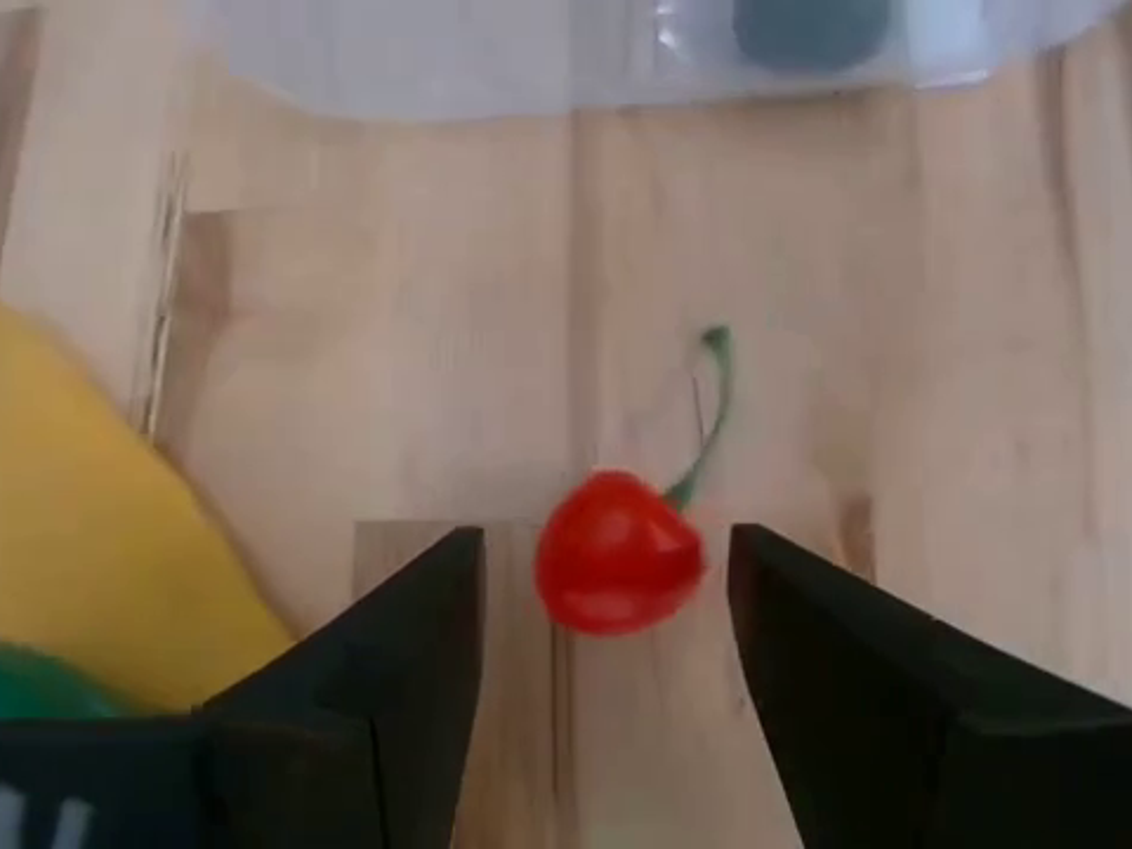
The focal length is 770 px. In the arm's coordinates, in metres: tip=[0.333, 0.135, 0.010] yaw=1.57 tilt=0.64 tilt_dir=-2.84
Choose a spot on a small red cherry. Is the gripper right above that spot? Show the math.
Small red cherry: at (616, 560)
Where the gripper would land: (622, 562)
Gap right in the picture: about -0.001 m
Gap up in the picture: about 0.000 m
Picture right, in the arm's axes = (cos(yaw), sin(yaw)) = (cos(1.57), sin(1.57)) = (0.001, 1.000)
Picture up, in the arm's axes = (-sin(yaw), cos(yaw)) = (-1.000, 0.001)
Move = gap right * picture right + gap up * picture up = -0.001 * (0.001, 1.000) + 0.000 * (-1.000, 0.001) = (0.000, -0.001) m
New position = tip + move = (0.333, 0.135) + (0.000, -0.001) = (0.333, 0.134) m
Length of the move = sqrt(0.000^2 + (-0.001)^2) = 0.001 m
Lined up (within 0.02 m)? 0.001 < 0.02, so yes
